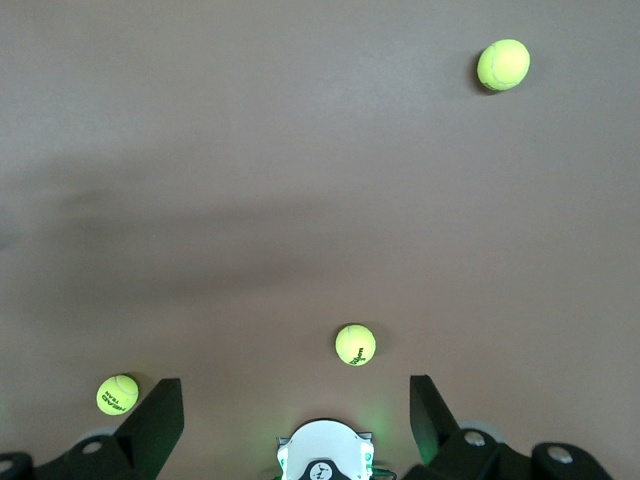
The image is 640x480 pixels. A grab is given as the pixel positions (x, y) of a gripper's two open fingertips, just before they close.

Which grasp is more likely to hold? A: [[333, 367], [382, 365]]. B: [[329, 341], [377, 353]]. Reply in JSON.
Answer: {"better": "B", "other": "misses"}

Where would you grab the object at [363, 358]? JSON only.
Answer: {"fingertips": [[330, 345], [380, 340]]}

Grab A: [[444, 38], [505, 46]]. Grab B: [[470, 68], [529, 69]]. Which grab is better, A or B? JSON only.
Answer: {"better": "B", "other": "finger_hits_object"}

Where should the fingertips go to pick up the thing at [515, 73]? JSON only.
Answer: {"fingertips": [[492, 35], [507, 96]]}

